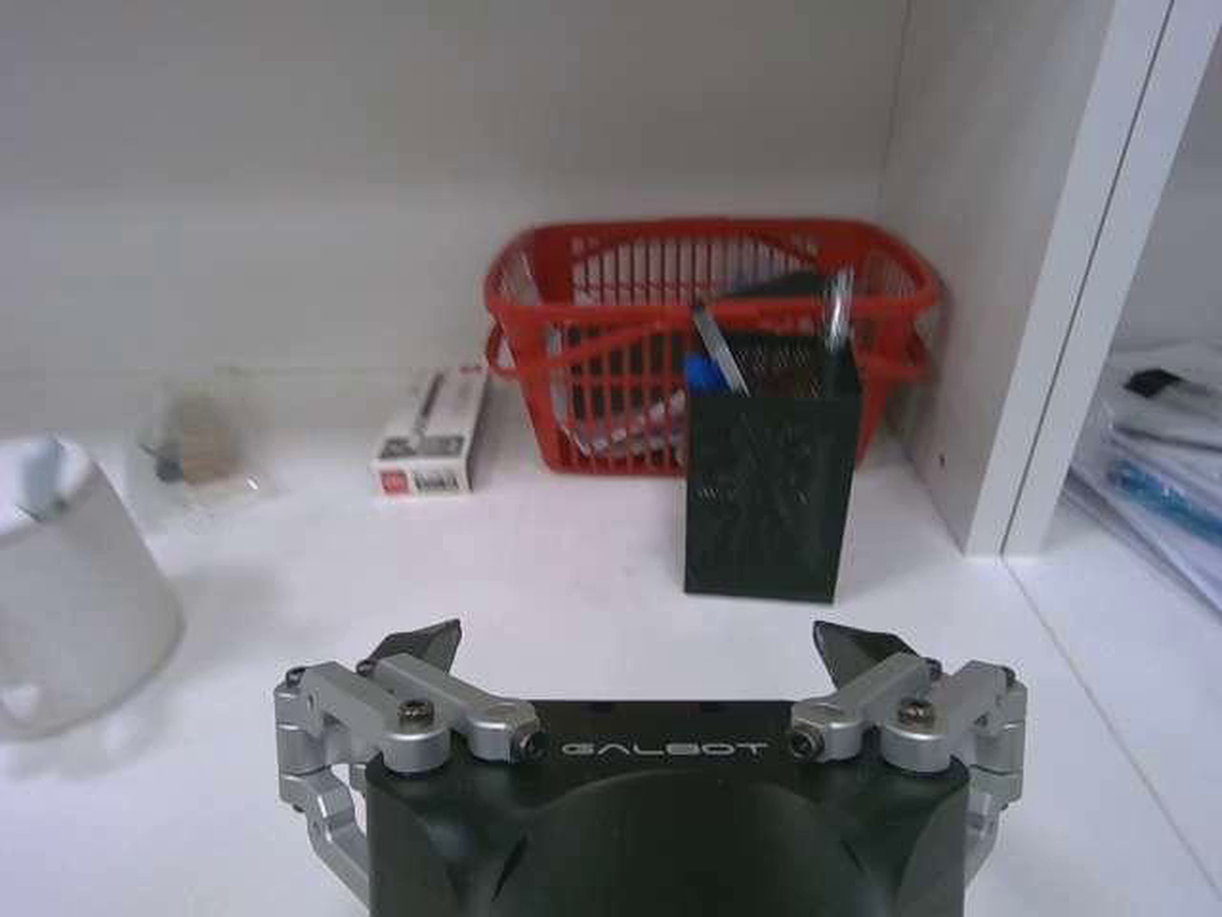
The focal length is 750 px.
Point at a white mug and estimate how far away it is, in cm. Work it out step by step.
Location: (67, 614)
Edges: (91, 459), (91, 719)
Size in pixels = 719 - 459 = 260 px
Real size ≈ 10.9 cm
Depth = focal length × real size / size in pixels = 750 × 10.9 / 260 = 31.4 cm
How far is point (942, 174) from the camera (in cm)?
41.1
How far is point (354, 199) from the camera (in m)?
0.537
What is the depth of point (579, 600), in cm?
36.4
